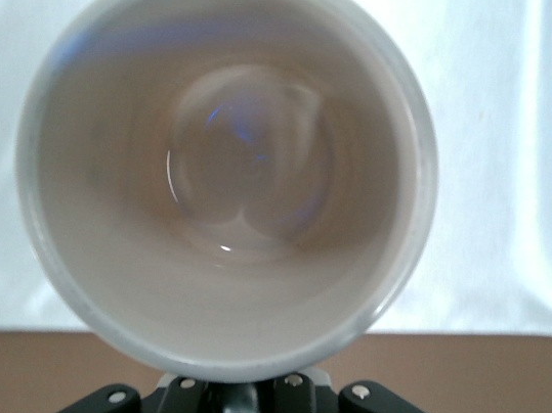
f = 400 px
The surface at x=246, y=140 has a depth from the camera of seventeen centimetres.
The surface at x=250, y=83 is at a depth of seventeen centimetres.
The real-world distance between the surface at x=173, y=258 and the surface at x=246, y=140 is approximately six centimetres.
The depth at the surface at x=173, y=258 is fourteen centimetres.
